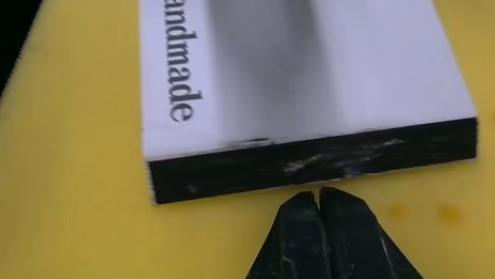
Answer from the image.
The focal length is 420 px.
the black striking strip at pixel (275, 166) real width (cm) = 1
